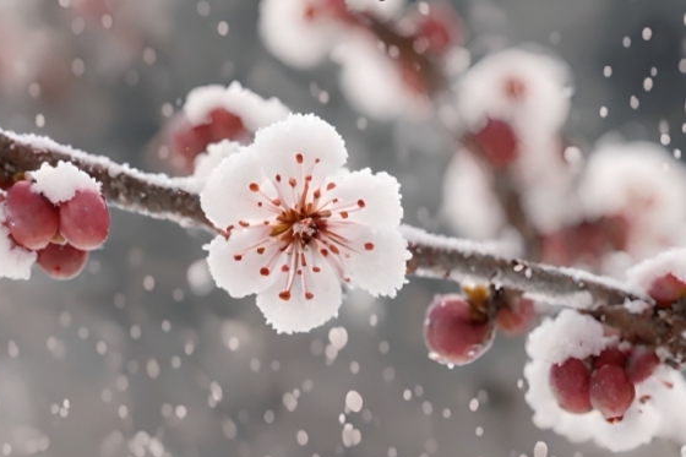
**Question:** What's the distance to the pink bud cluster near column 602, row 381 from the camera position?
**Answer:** 6.0 inches.

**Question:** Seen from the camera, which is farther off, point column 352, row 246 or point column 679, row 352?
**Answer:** Point column 679, row 352.

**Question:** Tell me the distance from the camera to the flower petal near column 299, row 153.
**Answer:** 4.6 inches.

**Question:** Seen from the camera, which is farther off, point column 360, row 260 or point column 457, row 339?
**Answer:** Point column 457, row 339.

